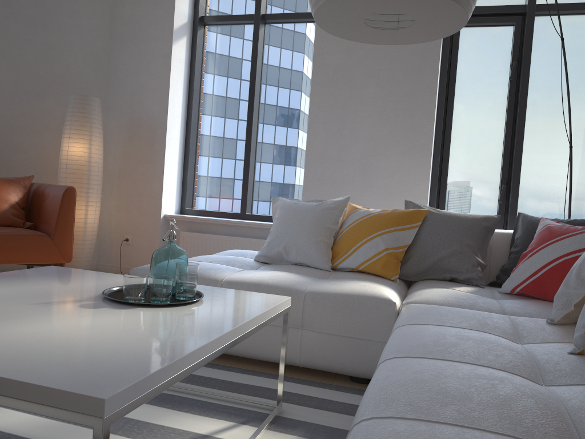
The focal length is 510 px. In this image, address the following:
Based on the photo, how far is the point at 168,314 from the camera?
1.48 m

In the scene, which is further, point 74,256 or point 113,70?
point 113,70

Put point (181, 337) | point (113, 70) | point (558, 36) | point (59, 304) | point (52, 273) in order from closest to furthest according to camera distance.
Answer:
point (181, 337), point (59, 304), point (52, 273), point (558, 36), point (113, 70)

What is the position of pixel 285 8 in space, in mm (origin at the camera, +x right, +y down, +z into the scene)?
(-61, -1945, 4682)

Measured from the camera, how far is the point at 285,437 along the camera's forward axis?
1693 mm

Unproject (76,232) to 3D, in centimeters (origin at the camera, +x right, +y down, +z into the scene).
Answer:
(-178, 11, 418)

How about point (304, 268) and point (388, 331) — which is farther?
point (304, 268)

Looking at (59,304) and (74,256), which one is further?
(74,256)

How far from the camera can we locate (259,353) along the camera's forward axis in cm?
234

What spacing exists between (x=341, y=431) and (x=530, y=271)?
1.23 metres

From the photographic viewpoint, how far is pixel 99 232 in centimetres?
474

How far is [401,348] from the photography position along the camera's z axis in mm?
1417

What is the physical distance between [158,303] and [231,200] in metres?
3.34

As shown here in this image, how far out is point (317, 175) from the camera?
414 cm

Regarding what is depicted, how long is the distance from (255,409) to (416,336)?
0.73 metres

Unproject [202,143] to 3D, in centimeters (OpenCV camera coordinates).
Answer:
(-88, -74, 494)

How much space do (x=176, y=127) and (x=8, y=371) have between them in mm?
3952

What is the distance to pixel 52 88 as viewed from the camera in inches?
176

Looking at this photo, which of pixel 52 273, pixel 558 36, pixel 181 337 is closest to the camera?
pixel 181 337

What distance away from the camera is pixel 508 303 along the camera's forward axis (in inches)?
86.6

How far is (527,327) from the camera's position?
175 cm

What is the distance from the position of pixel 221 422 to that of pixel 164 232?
10.0ft

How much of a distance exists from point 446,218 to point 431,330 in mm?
1346
